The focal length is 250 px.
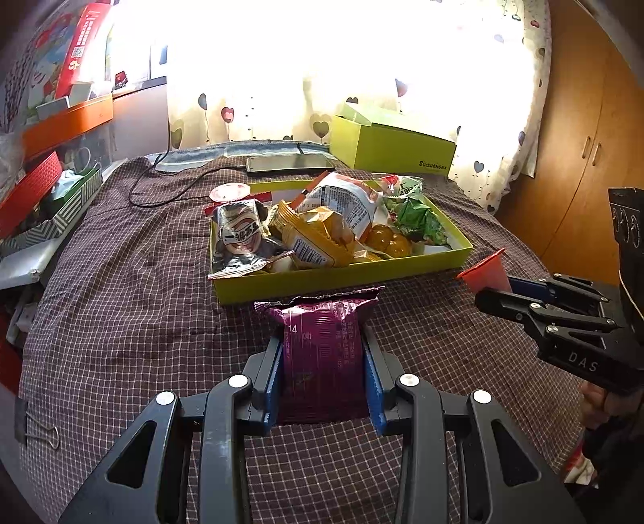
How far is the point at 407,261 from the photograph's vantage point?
0.739 feet

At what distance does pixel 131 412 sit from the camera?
0.378 ft

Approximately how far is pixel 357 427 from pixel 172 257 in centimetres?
23.6

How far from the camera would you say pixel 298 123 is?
592 mm

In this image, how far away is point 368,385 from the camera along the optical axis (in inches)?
3.48

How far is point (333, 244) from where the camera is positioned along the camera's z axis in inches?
6.92

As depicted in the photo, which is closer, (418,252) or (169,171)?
(418,252)

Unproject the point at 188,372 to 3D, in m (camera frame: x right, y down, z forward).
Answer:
(-0.094, 0.073, 0.149)

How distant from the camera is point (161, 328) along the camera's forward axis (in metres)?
0.165

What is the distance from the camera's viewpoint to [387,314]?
8.36 inches

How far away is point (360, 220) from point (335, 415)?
19.2 cm

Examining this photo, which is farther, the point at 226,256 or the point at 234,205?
the point at 234,205

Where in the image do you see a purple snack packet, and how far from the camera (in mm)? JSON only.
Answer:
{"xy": [322, 355], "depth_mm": 96}

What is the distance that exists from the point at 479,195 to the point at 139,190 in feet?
3.624

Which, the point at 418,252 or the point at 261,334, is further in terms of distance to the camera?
the point at 418,252

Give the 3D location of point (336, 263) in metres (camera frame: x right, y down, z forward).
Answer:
(0.011, -0.006, 0.176)

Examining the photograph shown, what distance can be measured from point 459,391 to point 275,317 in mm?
164

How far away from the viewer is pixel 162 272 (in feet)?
0.694
